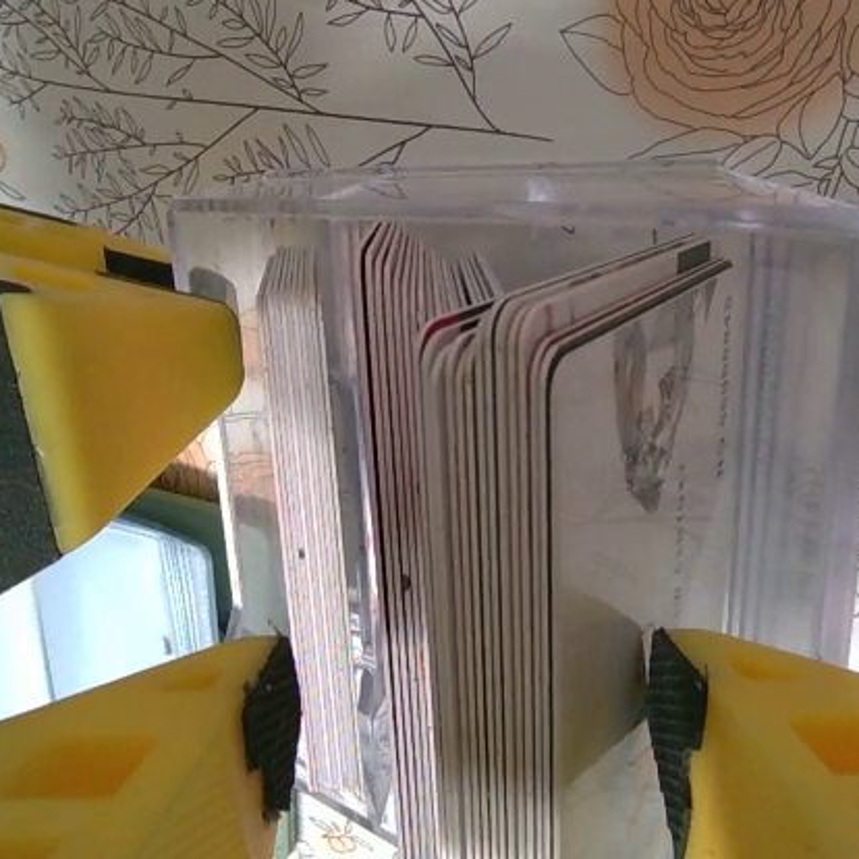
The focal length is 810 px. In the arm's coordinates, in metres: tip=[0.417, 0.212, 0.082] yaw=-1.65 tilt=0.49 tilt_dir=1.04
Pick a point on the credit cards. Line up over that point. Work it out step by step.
Credit cards: pixel (499, 550)
Going straight down, the gripper lands at: (474, 669)
Error right in the image ≈ 0.004 m
Error up in the image ≈ 0.016 m
Image right, in the arm's axes = (cos(yaw), sin(yaw)) = (cos(-1.65), sin(-1.65)) = (-0.079, -0.997)
Image up, in the arm's axes = (-sin(yaw), cos(yaw)) = (0.997, -0.079)
Move = error right × image right + error up × image up = 0.004 × (-0.079, -0.997) + 0.016 × (0.997, -0.079) = (0.016, -0.005) m
New position = tip + move = (0.417, 0.212) + (0.016, -0.005) = (0.433, 0.207) m
Distance to move = √(0.016² + (-0.005)²) = 0.017 m
Lined up before moving (within 0.02 m)? 0.017 < 0.02, so yes
